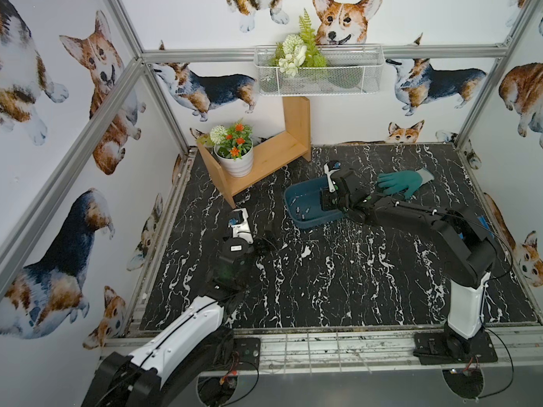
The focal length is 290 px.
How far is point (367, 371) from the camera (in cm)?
73.3
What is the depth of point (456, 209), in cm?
54.1
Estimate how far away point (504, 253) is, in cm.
93.3
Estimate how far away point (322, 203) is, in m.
0.859
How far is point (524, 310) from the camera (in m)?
0.823
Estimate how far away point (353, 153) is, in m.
1.221
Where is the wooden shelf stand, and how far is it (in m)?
(281, 148), 1.145 m
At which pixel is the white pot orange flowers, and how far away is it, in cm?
(234, 148), 94.4 cm
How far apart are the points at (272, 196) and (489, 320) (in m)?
0.766
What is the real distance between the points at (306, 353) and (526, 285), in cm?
71.7
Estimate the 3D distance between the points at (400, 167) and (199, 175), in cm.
80.8
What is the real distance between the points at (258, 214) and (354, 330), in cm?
48.0
